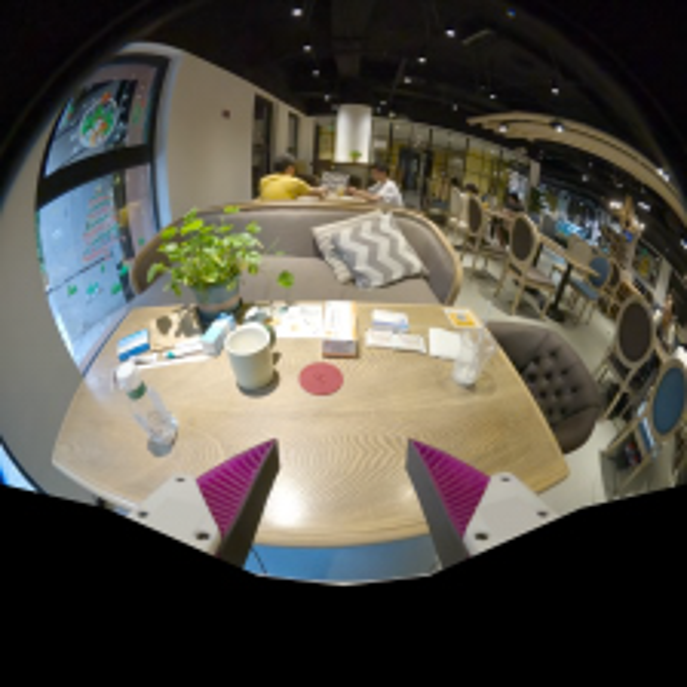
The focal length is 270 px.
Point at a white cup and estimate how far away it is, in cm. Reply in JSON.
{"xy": [253, 354], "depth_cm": 44.5}
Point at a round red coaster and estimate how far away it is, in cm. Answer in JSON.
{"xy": [323, 381], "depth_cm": 53.2}
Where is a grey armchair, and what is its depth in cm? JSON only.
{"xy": [568, 375], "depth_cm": 69.6}
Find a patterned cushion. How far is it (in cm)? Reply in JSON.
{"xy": [369, 253], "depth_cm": 131.5}
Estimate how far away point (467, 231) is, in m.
2.720
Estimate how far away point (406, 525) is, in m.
0.311
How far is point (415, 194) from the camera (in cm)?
544.8
